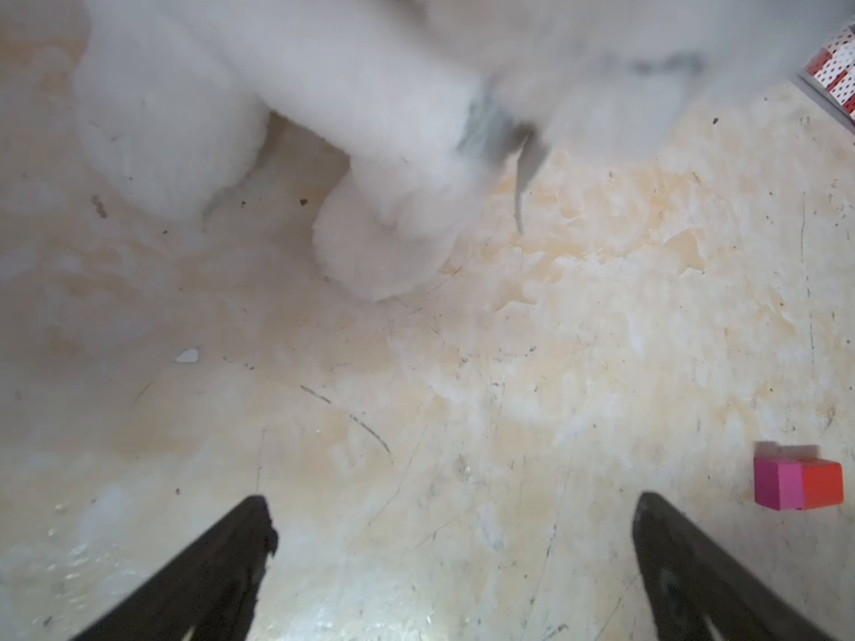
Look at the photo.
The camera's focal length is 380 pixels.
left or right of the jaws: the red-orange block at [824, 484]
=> Right.
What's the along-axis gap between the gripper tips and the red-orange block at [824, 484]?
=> About 13.2 centimetres.
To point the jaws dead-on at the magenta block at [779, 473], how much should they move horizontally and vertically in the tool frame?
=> Right by 22.9 centimetres, then down by 13.1 centimetres.
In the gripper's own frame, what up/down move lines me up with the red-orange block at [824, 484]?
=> Down by 15.7 centimetres.
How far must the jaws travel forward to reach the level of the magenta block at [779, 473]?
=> About 12.0 centimetres.
